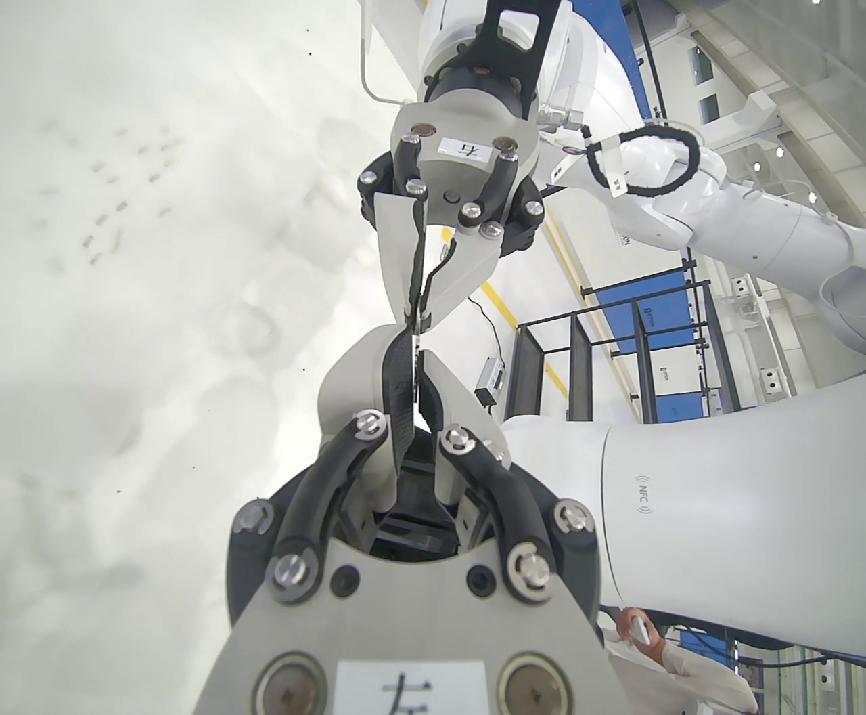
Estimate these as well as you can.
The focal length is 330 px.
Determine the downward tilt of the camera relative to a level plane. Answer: 33°.
